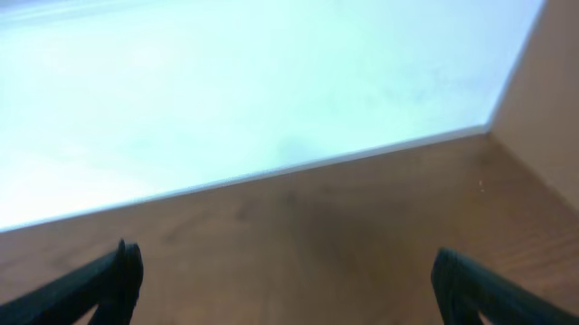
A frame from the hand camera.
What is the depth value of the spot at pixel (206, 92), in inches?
18.5
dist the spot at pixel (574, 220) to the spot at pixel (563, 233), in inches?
1.5
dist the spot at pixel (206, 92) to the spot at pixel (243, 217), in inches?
9.2
